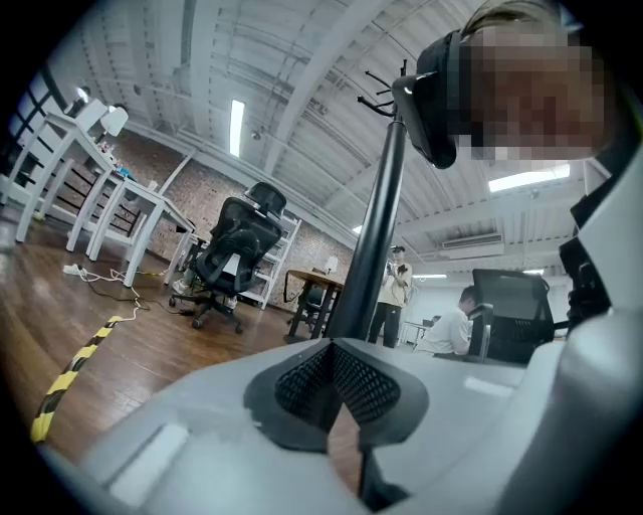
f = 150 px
Checking: how far is the office chair located at x=230, y=252 from my camera right now? Round it. Don't use digits. -> ninety-eight centimetres
Which sits further from the lens, the point at x=432, y=264 or the point at x=406, y=176? -> the point at x=432, y=264
